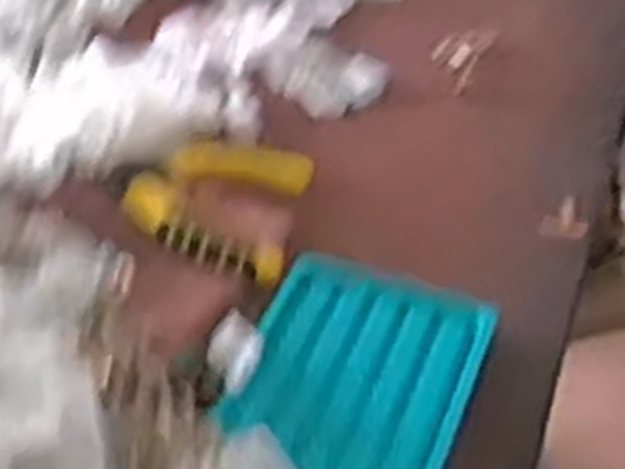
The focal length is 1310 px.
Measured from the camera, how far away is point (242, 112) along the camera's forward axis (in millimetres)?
738

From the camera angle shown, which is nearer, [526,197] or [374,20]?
[526,197]

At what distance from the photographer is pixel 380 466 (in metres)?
0.535

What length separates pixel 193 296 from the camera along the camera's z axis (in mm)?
616

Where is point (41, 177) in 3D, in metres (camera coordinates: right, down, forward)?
(-0.131, -0.028, 0.626)

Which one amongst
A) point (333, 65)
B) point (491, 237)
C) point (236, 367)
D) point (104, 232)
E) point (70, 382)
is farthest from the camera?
point (333, 65)

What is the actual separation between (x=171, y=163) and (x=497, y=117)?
7.86 inches

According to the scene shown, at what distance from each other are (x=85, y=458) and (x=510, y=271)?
28.9 cm

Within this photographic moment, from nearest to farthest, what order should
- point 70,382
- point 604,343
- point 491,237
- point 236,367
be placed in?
point 70,382
point 236,367
point 491,237
point 604,343

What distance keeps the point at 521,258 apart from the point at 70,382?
0.291 m

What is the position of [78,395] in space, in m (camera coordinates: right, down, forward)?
(-0.084, 0.058, 0.469)

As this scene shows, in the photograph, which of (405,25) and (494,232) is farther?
(405,25)

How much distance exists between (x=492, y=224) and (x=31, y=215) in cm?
24.4

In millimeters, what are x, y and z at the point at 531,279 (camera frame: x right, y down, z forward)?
(107, 23, 673)

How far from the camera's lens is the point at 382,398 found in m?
0.565

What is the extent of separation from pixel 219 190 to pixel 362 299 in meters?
0.109

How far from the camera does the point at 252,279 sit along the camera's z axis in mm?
626

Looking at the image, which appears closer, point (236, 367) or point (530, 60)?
point (236, 367)

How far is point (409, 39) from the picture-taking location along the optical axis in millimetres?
848

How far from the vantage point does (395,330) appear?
0.600 meters

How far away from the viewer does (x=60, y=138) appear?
2.084ft

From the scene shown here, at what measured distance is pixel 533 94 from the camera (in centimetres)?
77.6

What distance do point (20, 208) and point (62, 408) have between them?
0.590 ft
